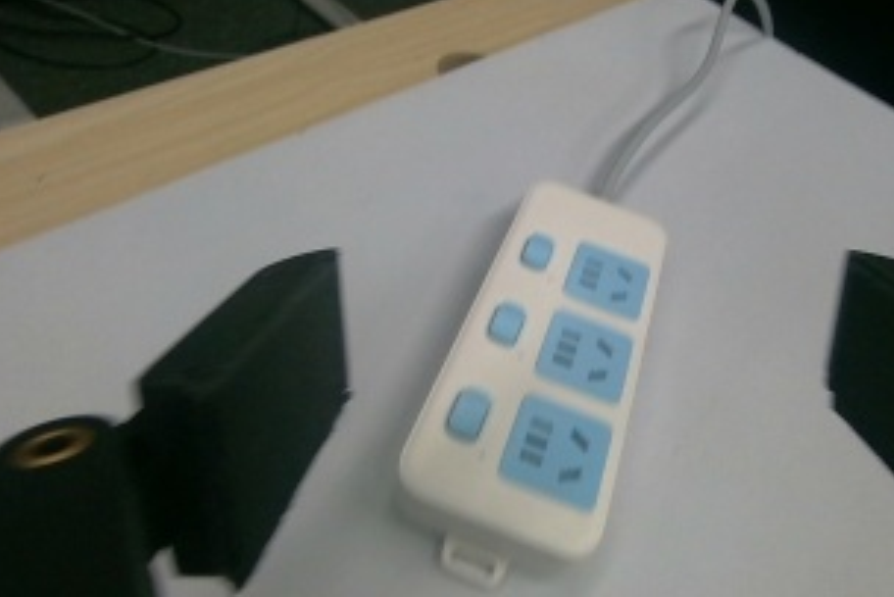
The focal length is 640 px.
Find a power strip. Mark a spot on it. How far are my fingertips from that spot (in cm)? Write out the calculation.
Where the fingertips would meet: at (584, 286), depth ≈ 11.4 cm
Power strip: at (539, 377), depth ≈ 23.8 cm
Forward = object depth - fingertip depth = 23.8 - 11.4 = 12.4 cm
Right of the fingertips ≈ -0.6 cm
Down from the fingertips ≈ 4.2 cm
Distance = √(forward² + right² + down²) = √(12.4² + (-0.6)² + 4.2²) = 13.1 cm
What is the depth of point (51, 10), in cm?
144.1
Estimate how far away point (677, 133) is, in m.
0.417
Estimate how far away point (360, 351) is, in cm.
26.2
